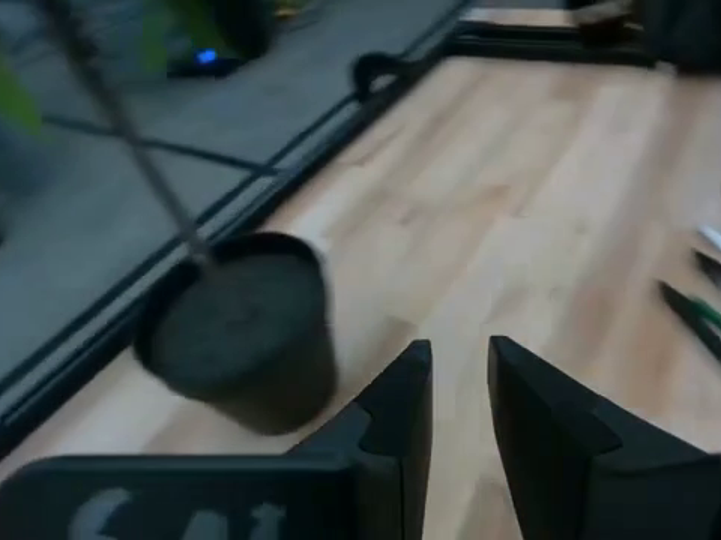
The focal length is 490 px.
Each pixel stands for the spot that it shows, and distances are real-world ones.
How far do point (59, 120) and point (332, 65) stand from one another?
73.52 inches

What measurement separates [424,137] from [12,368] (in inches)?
70.83

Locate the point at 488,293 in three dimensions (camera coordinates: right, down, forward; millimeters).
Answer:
(104, 19, 385)

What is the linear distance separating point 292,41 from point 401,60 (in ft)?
11.20

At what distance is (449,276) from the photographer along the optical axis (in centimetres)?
40.9

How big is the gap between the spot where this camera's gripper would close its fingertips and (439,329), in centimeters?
26.9

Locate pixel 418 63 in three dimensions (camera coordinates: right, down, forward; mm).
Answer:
(84, -296, 694)

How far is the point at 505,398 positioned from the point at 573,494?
28mm

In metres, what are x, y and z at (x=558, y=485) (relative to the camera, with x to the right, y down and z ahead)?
(0.027, 0.030, 0.064)

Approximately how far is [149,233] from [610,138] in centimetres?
208.5

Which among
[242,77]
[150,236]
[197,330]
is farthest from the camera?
[242,77]

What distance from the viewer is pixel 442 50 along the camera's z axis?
728 millimetres

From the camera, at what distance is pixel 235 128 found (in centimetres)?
282.5

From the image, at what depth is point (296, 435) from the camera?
0.34 metres

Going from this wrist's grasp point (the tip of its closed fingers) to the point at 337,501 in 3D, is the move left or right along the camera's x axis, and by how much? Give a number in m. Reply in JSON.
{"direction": "left", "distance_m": 0.023}

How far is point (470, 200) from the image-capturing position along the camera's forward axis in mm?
477

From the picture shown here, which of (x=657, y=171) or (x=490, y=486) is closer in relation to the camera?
(x=490, y=486)

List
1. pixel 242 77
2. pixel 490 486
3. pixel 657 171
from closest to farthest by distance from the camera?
1. pixel 490 486
2. pixel 657 171
3. pixel 242 77

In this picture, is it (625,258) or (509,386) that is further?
(625,258)

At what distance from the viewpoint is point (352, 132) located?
2.014ft

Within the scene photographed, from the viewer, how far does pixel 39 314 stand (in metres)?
1.96

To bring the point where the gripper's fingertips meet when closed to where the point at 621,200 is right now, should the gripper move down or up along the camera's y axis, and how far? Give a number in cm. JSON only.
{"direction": "up", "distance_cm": 8.5}

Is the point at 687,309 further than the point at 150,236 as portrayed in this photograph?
No

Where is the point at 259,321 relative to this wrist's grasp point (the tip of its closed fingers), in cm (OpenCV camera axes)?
(-8.3, 1.2, 19.9)

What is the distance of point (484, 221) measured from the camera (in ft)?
1.48

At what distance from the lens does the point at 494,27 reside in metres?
0.73

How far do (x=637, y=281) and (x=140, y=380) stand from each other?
1.322ft
